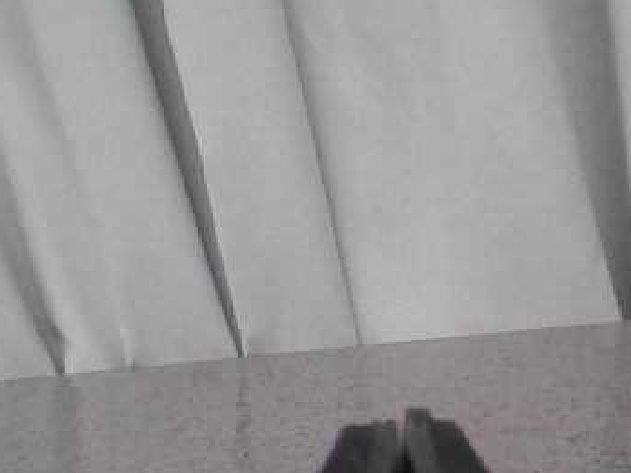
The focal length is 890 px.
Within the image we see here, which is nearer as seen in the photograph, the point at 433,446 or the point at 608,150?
the point at 433,446

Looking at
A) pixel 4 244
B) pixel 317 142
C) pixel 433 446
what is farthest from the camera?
pixel 4 244

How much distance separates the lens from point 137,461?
1.701 ft

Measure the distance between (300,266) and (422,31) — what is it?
0.184 meters

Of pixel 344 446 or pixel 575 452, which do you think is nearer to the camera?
pixel 344 446

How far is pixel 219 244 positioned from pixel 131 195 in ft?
0.227

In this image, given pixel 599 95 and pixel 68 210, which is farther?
pixel 68 210

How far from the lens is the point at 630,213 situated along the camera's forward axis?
2.051ft

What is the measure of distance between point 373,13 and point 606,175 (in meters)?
0.199

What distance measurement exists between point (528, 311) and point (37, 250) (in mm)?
364

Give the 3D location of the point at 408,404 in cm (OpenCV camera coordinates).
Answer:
(5.6, 10.2, 53.4)

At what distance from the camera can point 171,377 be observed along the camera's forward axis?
652mm

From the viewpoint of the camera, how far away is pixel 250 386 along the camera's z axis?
0.606m

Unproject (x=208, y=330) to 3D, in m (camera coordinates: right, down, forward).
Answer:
(-0.079, 0.070, 0.670)

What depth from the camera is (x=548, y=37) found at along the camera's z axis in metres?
0.597

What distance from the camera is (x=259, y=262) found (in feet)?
2.118

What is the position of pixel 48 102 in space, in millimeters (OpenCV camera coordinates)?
(-187, -94, 658)

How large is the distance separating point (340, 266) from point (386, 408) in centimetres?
14.5

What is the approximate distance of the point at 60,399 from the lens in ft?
2.101

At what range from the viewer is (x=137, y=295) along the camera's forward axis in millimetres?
668

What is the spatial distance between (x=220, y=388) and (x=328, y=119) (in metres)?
0.202

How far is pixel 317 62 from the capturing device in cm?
63.2

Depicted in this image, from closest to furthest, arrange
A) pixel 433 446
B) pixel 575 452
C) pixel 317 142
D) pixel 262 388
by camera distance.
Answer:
pixel 433 446 < pixel 575 452 < pixel 262 388 < pixel 317 142
